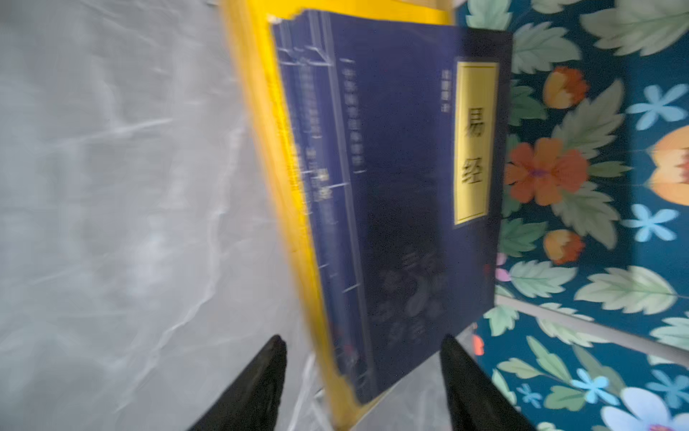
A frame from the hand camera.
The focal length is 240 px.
**If a scanner moves across this frame right to left, which of the yellow book @ (247, 15) or the navy book @ (405, 87) gets scanned earlier?**
The navy book

**If this photo were rotated 180 degrees, would the yellow book @ (247, 15) end up to the left or right of the navy book @ (405, 87)?**
Right

